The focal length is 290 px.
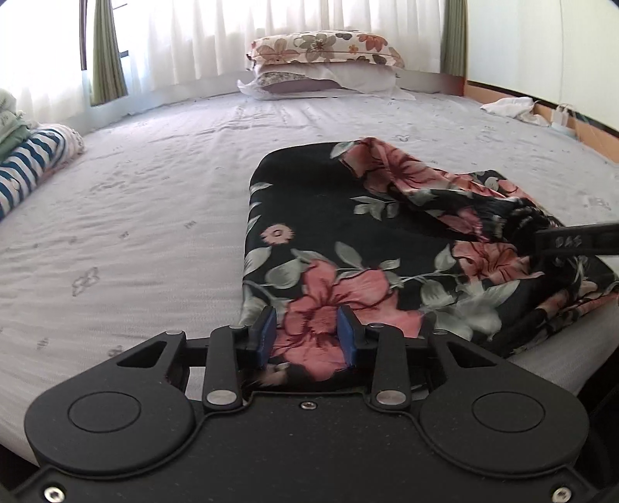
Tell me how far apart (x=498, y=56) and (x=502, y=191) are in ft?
4.996

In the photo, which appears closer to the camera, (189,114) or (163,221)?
(163,221)

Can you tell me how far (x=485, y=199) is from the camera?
0.225m

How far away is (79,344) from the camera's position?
5.85 inches

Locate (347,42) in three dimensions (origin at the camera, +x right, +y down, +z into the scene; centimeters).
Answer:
(16.8, -90.3, 107.0)

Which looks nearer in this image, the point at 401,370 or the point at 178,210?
the point at 401,370

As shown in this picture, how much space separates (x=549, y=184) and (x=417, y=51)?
5.326 feet

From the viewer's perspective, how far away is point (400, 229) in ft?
0.777

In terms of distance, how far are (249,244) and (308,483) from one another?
0.195 metres

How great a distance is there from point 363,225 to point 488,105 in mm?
1287

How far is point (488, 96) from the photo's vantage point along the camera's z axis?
1.317 m

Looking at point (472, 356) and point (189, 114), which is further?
point (189, 114)

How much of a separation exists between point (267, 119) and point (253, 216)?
593mm

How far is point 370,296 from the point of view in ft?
0.584

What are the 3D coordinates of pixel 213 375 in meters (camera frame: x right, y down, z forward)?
(-0.025, 0.035, 0.068)

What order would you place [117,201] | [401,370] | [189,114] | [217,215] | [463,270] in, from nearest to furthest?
[401,370] → [463,270] → [217,215] → [117,201] → [189,114]

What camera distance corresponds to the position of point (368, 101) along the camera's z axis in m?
1.038

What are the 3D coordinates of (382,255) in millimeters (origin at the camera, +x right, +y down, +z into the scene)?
(55, 10, 213)

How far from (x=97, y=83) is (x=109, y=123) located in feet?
1.016

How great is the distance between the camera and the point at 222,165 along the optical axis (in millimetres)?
422

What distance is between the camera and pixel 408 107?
95.7 cm

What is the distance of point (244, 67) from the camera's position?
1448 mm

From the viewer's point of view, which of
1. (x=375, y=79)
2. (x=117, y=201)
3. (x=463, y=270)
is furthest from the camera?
(x=375, y=79)
